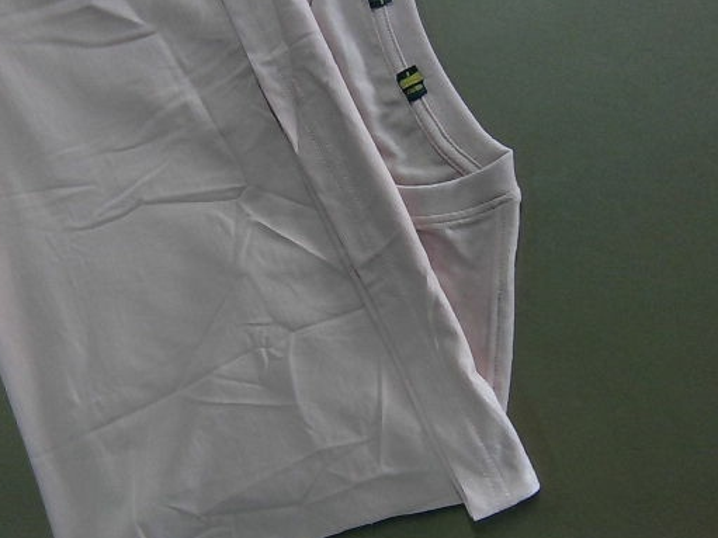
### What's farther from the viewpoint: point column 436, row 299 or point column 79, row 257?
[a] point column 79, row 257 [b] point column 436, row 299
[a]

### Is point column 120, row 110 at a shallower depth than point column 387, row 396?
[a] Yes [b] No
[b]

### What's the camera depth reading for point column 305, row 117?
[a] 11.0cm [b] 16.3cm [c] 36.1cm [d] 24.3cm
[c]

### If you stretched a string from point column 356, row 490 straight to point column 79, row 257, how long would it be?
[a] 5.0cm [b] 22.9cm [c] 13.8cm [d] 8.3cm
[b]

### is point column 224, row 333 further away than 26cm from cam
[a] No [b] Yes
[b]

### Give me the direct distance from point column 436, row 299 to point column 224, row 333.
[a] 2.8cm [b] 4.7cm [c] 12.9cm [d] 7.7cm
[c]

### Depth to point column 356, row 490, please.
[a] 35.6cm [b] 21.3cm
[a]

### What's the distance between point column 387, row 396 and point column 305, row 117?
[a] 3.0cm [b] 16.0cm [c] 9.1cm [d] 5.2cm
[b]

